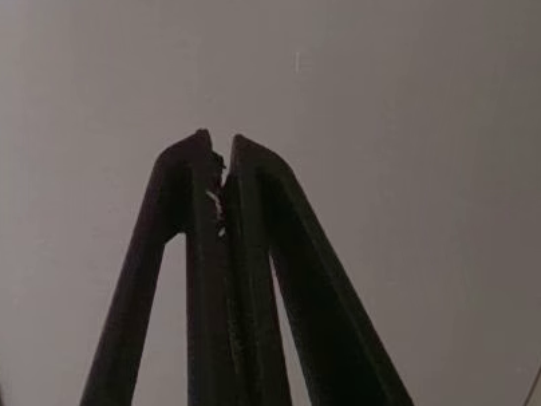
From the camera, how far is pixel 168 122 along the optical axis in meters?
0.620

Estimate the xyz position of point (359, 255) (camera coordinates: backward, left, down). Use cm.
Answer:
(-70.9, -6.8, 4.1)

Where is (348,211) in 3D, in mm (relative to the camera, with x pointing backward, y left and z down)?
(-682, -57, 5)

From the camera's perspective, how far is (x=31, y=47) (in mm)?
576

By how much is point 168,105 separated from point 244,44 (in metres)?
0.071

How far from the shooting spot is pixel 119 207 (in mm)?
670

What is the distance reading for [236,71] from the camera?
0.597 meters

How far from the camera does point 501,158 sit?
2.151ft

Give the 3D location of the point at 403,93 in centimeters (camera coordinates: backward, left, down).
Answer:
(-61.4, -8.9, -7.7)

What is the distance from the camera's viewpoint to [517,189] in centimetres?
67.5

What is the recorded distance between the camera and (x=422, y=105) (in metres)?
0.621

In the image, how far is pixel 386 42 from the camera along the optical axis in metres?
0.588

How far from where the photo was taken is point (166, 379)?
0.786 meters
